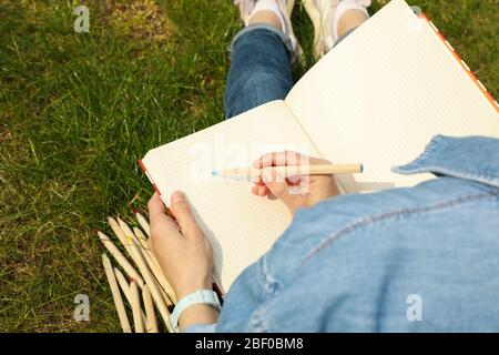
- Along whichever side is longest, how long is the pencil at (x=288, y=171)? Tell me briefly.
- My estimate is 183 mm.
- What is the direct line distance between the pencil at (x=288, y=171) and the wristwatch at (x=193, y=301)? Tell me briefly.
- Close to 195 mm.
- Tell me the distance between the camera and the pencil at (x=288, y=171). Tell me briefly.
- Maybe 1053 mm.
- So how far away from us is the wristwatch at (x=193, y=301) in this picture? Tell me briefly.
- 1042 mm or so.
